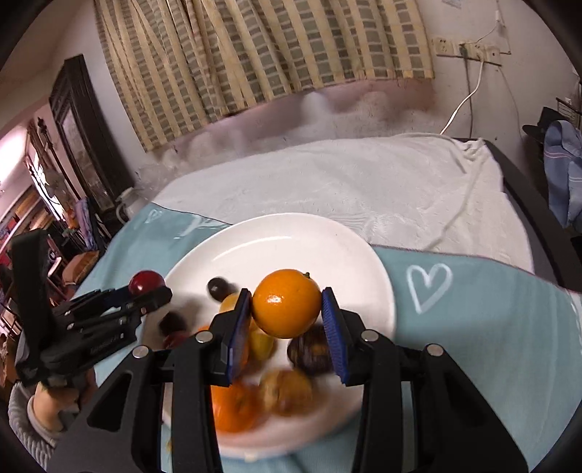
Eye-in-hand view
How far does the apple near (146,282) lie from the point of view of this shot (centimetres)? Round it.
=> 18 centimetres
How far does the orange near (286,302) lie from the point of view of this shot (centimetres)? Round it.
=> 10 centimetres
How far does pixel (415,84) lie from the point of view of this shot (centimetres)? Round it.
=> 60 centimetres
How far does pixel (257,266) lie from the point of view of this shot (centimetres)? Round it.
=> 25 centimetres
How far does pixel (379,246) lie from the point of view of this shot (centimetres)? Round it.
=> 21 centimetres
